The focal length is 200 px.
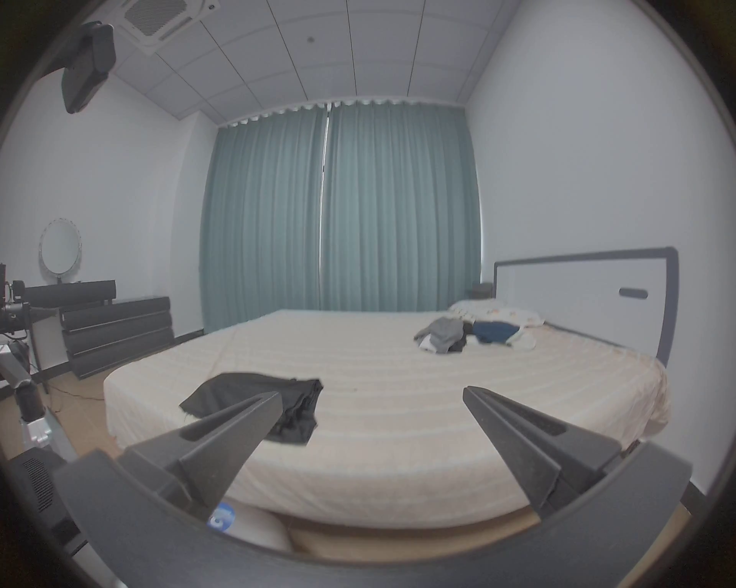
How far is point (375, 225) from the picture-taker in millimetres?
1944

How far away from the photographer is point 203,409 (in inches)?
12.86

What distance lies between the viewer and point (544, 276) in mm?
1023

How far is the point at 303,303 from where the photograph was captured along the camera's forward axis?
2.046m

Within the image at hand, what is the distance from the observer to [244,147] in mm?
1932

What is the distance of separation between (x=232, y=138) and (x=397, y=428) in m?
3.462

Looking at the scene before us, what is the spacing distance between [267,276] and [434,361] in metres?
1.973

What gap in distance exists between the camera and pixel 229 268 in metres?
2.063

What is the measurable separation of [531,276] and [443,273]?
0.912 metres

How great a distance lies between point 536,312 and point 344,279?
5.503ft

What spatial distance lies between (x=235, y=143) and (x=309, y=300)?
239.0 cm

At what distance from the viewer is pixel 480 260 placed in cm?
194.8

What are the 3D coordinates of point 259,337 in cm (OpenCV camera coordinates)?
(-55.4, 21.5, 92.7)

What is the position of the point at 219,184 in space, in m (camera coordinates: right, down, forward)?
(-1.920, -1.430, 1.984)

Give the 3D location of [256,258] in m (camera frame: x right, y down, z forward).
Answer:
(-1.257, -0.409, 2.039)

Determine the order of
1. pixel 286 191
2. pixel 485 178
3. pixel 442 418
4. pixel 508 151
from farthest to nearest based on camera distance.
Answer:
1. pixel 286 191
2. pixel 485 178
3. pixel 508 151
4. pixel 442 418

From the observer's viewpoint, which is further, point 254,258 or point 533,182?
point 254,258

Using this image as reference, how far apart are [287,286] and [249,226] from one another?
0.858m

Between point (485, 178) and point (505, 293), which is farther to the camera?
point (485, 178)

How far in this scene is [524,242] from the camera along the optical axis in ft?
4.098

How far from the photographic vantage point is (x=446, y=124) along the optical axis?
180.4 cm

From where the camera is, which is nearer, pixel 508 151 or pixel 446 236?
pixel 508 151

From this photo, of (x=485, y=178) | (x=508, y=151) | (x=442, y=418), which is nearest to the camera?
(x=442, y=418)
